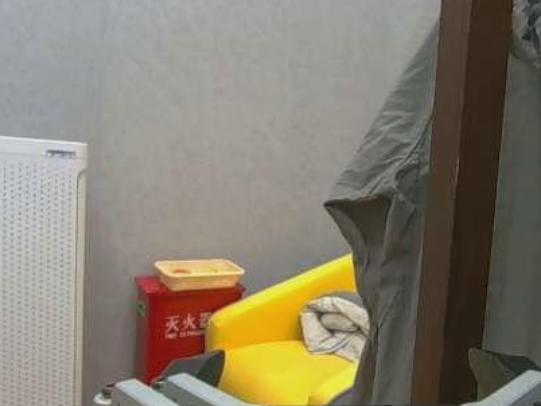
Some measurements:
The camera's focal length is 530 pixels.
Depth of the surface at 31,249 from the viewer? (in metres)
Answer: 1.256 metres.
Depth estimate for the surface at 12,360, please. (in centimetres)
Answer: 126.1 centimetres.
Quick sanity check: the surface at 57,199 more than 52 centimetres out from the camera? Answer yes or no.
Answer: Yes.
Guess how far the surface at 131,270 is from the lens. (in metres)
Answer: 1.731 metres.
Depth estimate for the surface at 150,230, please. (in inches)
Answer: 68.7 inches.
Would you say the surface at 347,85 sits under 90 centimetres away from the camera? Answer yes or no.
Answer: No.
